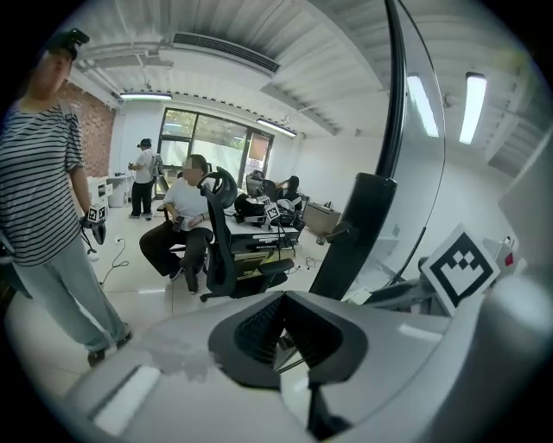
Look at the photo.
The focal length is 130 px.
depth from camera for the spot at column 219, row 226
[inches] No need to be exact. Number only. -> 22
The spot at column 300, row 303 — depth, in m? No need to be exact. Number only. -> 0.08
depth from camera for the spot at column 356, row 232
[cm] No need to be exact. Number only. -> 11
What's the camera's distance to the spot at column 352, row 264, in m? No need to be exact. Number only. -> 0.12
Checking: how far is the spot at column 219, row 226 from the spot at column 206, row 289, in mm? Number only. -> 968
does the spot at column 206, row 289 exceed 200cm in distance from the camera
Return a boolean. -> false
